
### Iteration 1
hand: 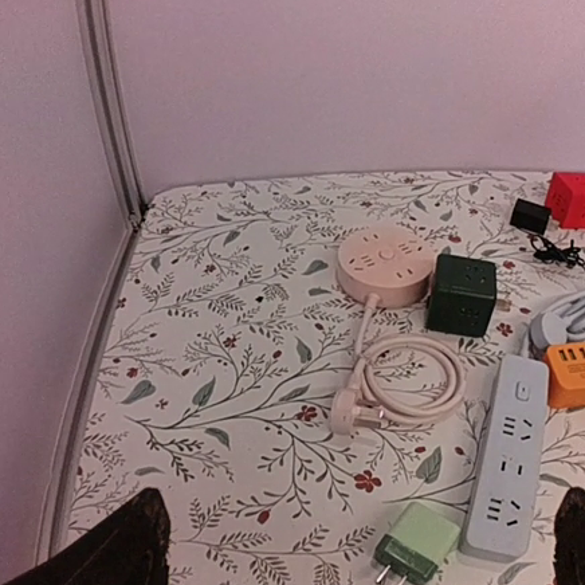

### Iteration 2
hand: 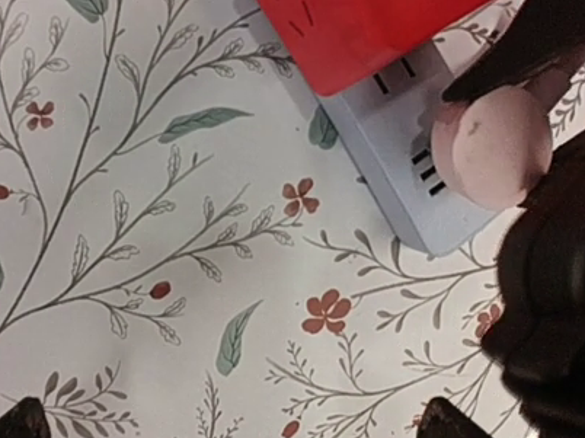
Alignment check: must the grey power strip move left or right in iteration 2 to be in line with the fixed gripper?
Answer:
Left.
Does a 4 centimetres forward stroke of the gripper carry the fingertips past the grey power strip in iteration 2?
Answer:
No.
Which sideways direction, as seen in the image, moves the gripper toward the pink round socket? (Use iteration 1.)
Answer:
Right.
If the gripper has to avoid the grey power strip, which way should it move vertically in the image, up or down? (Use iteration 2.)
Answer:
Down.
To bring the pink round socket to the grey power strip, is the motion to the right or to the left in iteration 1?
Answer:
Right.
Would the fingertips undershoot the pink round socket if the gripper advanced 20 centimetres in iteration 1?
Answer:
Yes.
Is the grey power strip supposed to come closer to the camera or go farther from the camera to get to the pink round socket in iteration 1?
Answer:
Farther.
